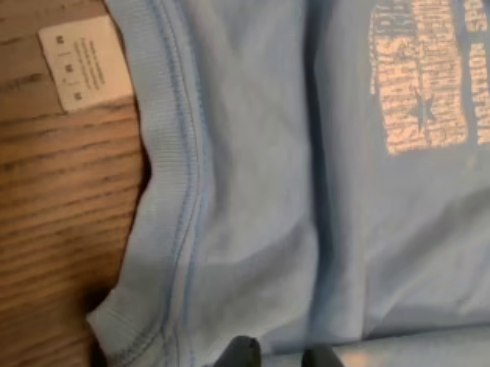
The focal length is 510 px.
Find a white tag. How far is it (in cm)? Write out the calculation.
Location: (83, 53)
Edge pixels: (74, 22), (97, 103)
Apparent size = √((97 − 74)² + (103 − 22)²) = 84 px
True size ≈ 2.5 cm
Depth = focal length × true size / apparent size = 510 × 2.5 / 84 = 15.2 cm
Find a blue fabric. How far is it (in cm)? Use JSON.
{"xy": [458, 85], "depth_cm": 23.7}
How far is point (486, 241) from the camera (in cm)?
25.5
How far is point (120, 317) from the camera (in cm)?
16.6
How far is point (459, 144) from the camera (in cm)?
24.0
